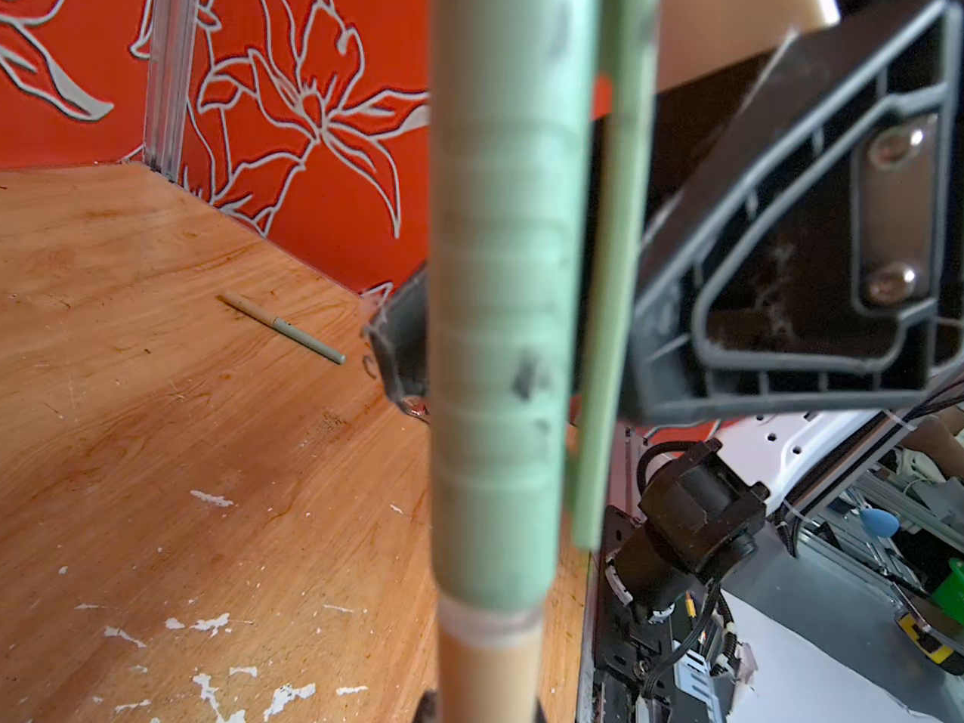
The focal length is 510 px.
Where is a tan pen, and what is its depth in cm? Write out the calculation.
Location: (236, 301)
Opposite edges: (221, 293), (344, 360)
Span in the image = √((344 - 221)² + (360 - 293)²) = 140 px
True span ≈ 14.5 cm
Depth = focal length × true span / span in the image = 510 × 14.5 / 140 = 52.8 cm
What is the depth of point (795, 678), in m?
0.496
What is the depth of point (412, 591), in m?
0.376
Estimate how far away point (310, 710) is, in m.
0.287
